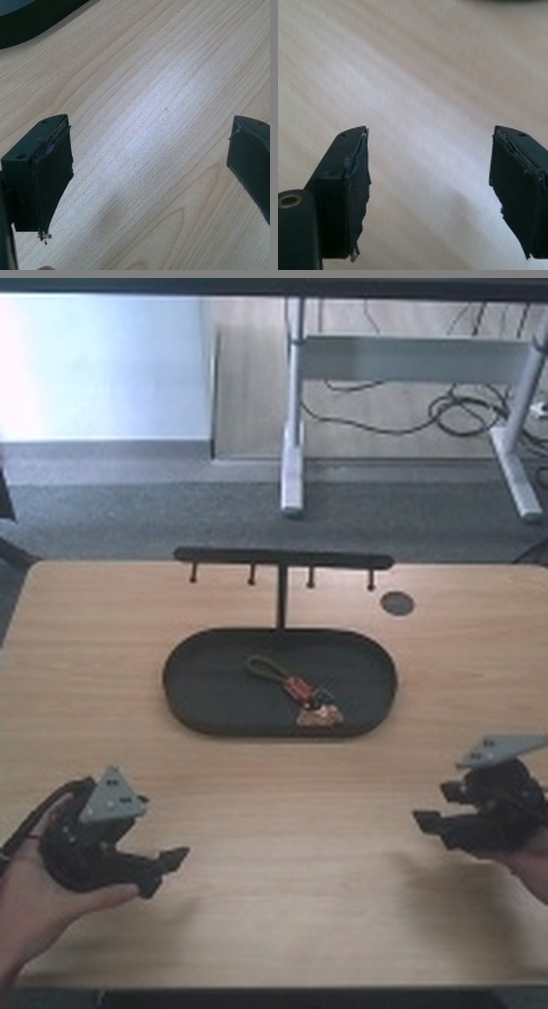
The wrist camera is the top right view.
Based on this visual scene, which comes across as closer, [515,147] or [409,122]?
[515,147]

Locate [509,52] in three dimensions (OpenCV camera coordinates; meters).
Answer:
(0.060, -0.051, 0.182)

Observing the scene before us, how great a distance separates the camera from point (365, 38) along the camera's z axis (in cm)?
19.3

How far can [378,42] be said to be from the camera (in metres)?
0.191

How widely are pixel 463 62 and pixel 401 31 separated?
4.7 centimetres

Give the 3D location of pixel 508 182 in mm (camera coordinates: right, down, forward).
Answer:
(29, 15, 90)

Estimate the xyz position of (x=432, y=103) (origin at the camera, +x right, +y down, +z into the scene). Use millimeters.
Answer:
(11, -19, 172)

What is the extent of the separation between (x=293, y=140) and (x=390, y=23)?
100mm

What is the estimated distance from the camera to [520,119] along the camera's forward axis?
16.6 centimetres

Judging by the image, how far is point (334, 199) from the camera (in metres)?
0.073

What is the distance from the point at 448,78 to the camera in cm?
17.8

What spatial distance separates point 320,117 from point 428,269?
0.340ft

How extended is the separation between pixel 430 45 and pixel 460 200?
9.9 centimetres

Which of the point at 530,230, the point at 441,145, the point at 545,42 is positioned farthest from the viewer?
the point at 545,42

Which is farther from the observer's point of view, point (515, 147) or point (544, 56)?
point (544, 56)

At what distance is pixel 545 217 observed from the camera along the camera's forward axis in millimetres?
74

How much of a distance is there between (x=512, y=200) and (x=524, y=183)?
0.010m

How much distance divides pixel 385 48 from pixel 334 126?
6.1cm

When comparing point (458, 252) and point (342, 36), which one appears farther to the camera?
point (342, 36)

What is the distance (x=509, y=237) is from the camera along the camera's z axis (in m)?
0.143

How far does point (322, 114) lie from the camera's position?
0.570 ft

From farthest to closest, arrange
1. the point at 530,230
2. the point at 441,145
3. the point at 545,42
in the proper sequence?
1. the point at 545,42
2. the point at 441,145
3. the point at 530,230

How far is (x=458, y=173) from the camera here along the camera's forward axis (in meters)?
0.156
